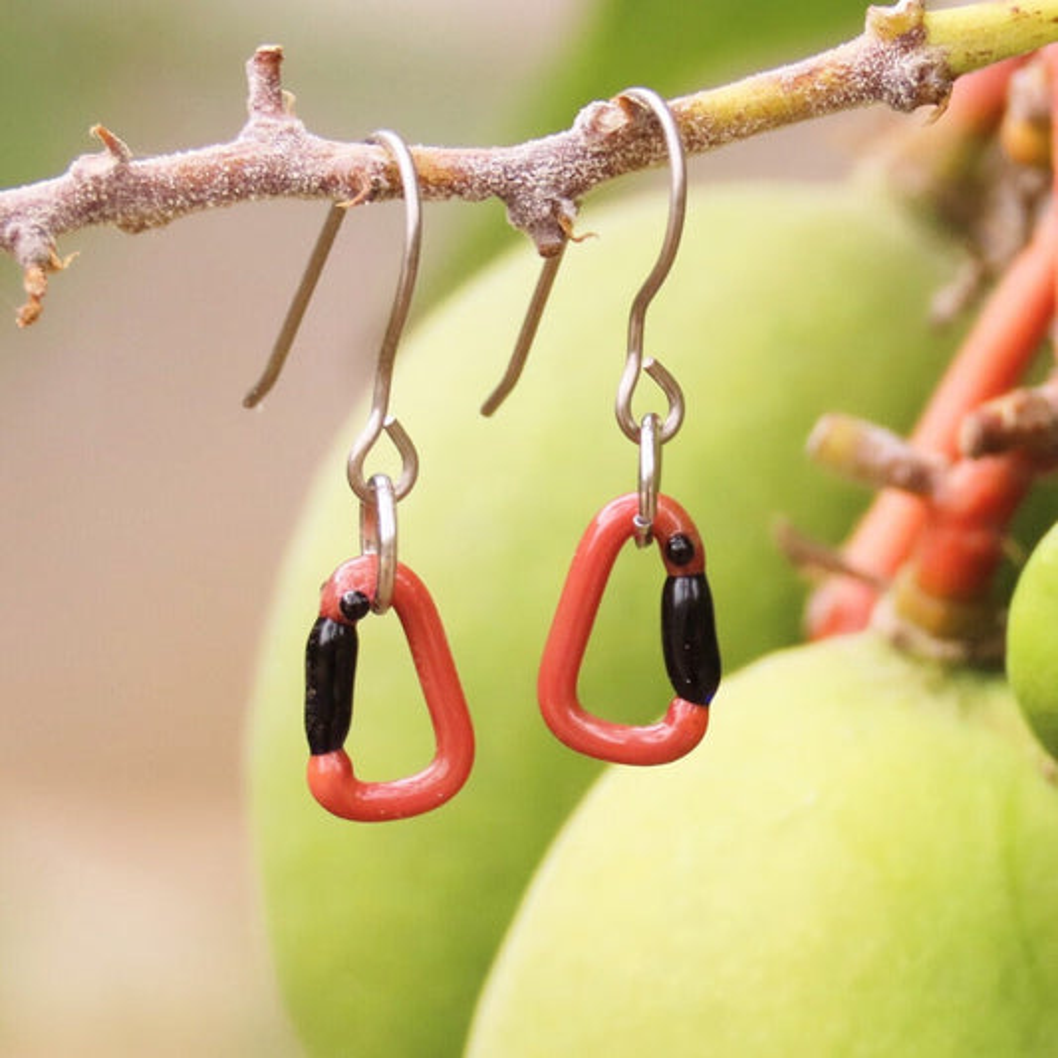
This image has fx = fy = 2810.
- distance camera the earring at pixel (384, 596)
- 6.1 inches
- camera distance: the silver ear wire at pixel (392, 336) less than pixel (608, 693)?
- yes
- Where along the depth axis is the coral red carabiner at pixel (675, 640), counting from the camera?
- 6.2 inches
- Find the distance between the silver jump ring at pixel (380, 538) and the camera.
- 6.1 inches
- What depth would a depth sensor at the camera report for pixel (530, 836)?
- 8.5 inches
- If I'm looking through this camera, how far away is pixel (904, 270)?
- 9.0 inches
